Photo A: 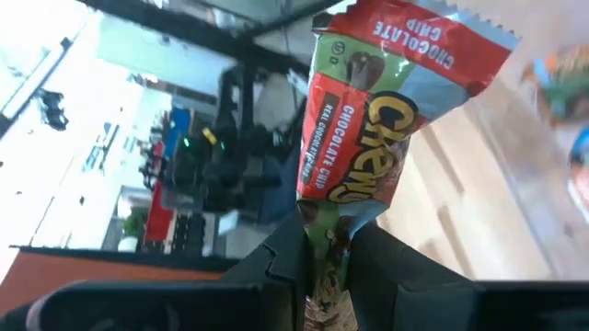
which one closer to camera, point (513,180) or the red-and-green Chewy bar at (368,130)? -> The red-and-green Chewy bar at (368,130)
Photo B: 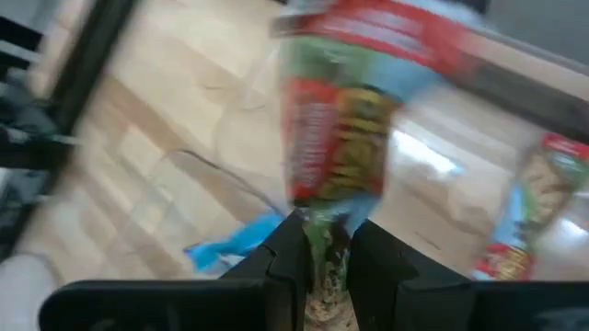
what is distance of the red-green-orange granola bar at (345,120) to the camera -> 8.0 cm
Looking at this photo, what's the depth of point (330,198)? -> 8.2 cm
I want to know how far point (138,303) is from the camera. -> 3.5 cm
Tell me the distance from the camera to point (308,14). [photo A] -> 53.2 cm
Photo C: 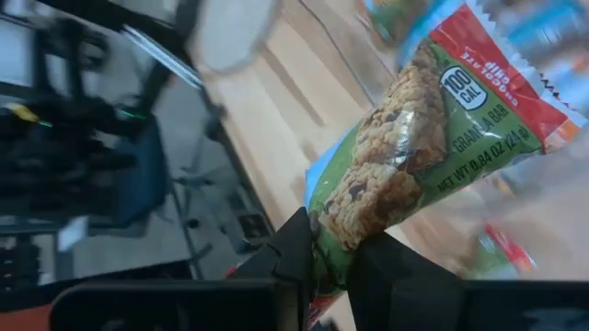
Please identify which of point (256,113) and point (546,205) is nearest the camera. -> Point (546,205)
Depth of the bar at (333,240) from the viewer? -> 8.1 cm
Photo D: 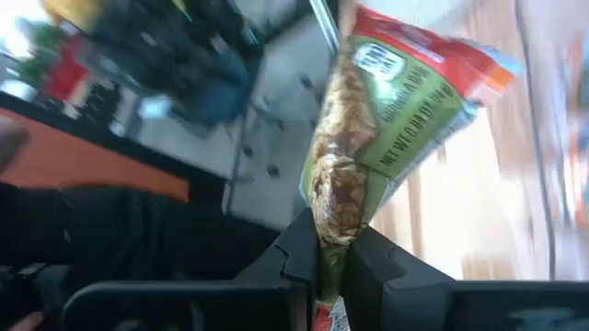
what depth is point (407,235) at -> 31.2 cm
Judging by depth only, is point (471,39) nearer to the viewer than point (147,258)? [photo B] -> Yes
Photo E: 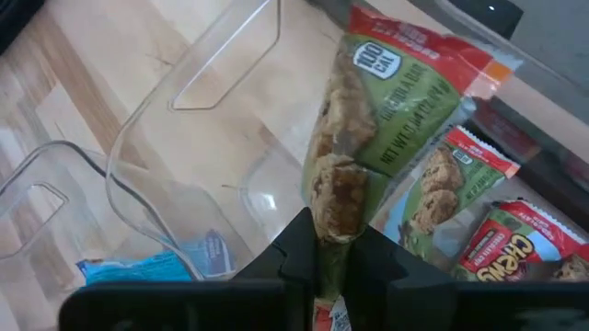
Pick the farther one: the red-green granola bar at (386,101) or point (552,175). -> Point (552,175)
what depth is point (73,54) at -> 31.7 cm
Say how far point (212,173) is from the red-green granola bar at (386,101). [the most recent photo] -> 19.2 cm
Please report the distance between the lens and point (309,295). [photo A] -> 8.6 cm
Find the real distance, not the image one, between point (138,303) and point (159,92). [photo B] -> 40.9 cm
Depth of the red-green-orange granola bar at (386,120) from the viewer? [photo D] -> 8.2 cm
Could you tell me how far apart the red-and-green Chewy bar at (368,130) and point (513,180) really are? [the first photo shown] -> 28.2 cm
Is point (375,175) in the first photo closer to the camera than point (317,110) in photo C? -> Yes
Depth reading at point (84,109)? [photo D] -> 216.9 cm
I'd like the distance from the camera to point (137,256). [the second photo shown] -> 38.2 cm
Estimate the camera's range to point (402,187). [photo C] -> 7.1 cm
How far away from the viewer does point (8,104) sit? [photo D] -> 134.2 cm
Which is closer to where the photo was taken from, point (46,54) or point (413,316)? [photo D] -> Point (413,316)
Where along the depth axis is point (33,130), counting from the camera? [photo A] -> 303.0 cm
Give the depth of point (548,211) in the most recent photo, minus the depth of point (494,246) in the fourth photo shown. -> -8.6 cm
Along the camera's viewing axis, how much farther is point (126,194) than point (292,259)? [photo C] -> 146.7 cm
